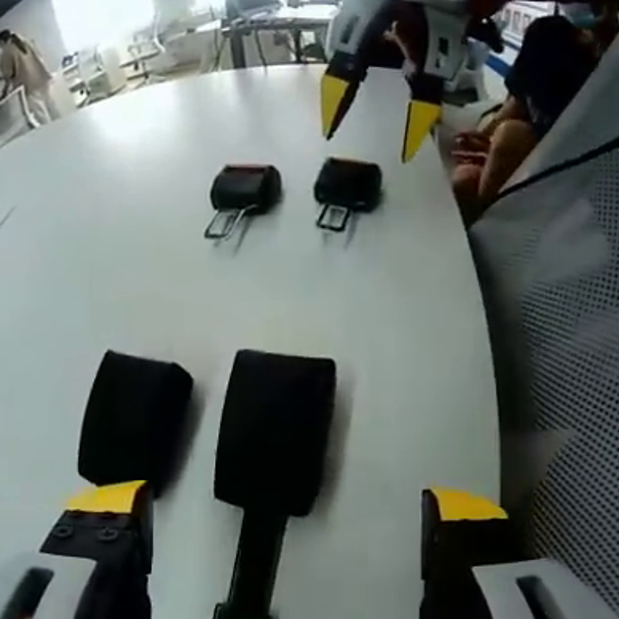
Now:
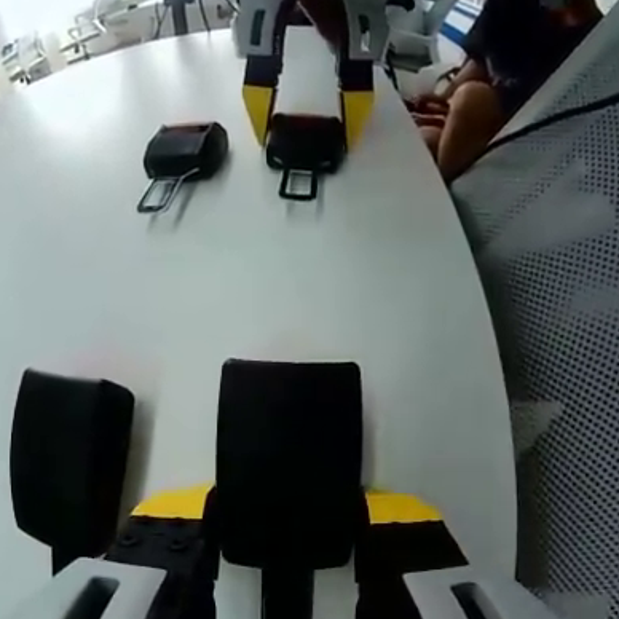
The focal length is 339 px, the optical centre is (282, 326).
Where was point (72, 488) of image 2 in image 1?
[132, 442]
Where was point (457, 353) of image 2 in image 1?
[455, 369]
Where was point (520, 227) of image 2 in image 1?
[523, 264]
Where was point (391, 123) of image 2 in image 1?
[423, 167]
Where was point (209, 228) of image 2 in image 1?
[260, 254]
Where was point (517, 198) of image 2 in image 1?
[522, 238]
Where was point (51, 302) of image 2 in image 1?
[122, 302]
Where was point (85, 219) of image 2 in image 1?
[154, 236]
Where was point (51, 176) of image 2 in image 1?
[122, 194]
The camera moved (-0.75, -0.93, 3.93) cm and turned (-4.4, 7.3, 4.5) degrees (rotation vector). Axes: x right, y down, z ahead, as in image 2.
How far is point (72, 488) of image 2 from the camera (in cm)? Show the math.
Match in image 1: (132, 442)
Lens distortion: too large to triangulate
Depth ≈ 9.5 cm
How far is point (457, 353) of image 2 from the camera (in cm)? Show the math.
Match in image 1: (455, 369)
Lens distortion: too large to triangulate
Depth ≈ 15.0 cm
